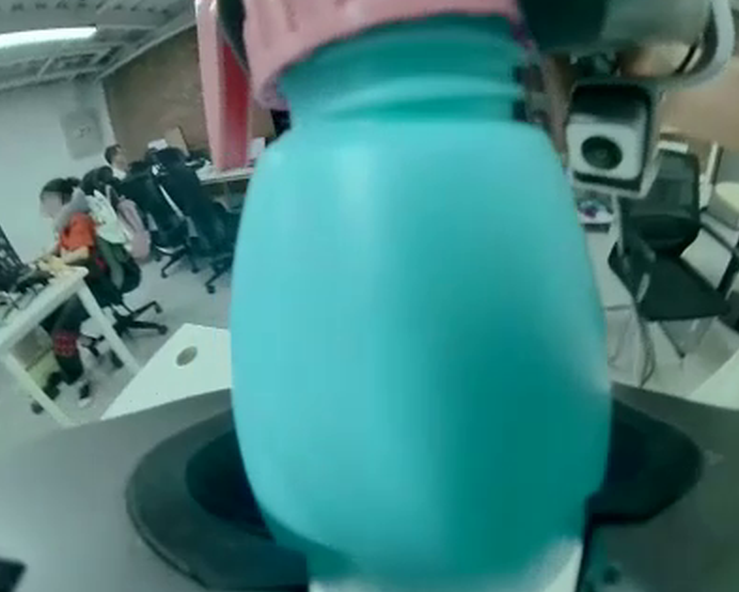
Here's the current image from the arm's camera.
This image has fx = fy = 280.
Distance of the spot at pixel [676, 346] from the lens in m? 1.040 m
Please report the distance between the lens and the spot at pixel [318, 104]. Use m. 0.054 m
Tell me the distance from the viewpoint to the spot at pixel [249, 218]. Use m. 0.063 m
In terms of distance from the camera, does the spot at pixel [185, 369] exceed the spot at pixel [608, 297]? Answer yes or no. no
Please tell me the depth of the spot at pixel [162, 318] as seen from the camera. Use m. 2.049 m
Distance of the spot at pixel [561, 363] from the lens in m? 0.050 m
